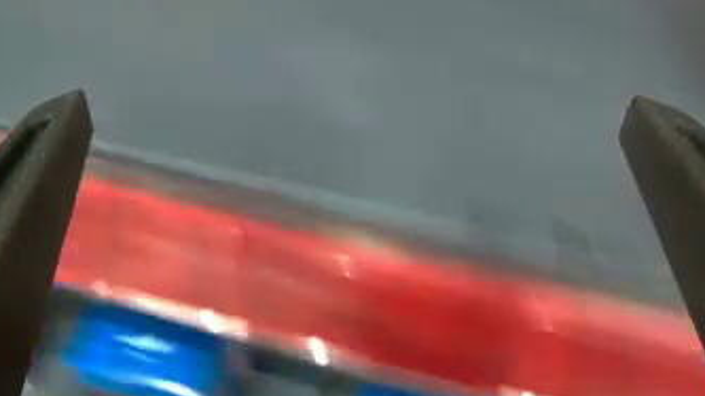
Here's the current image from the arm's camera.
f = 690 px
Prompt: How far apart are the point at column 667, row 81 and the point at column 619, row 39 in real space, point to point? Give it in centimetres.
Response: 2.3 centimetres

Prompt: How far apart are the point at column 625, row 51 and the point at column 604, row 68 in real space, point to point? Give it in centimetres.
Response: 1.4 centimetres

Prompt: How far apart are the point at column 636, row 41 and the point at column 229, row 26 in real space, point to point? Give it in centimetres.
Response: 15.0 centimetres

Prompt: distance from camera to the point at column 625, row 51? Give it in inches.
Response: 10.0 inches

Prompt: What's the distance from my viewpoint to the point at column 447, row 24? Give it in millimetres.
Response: 255 millimetres

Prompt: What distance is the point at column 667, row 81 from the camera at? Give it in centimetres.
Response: 24.8 centimetres

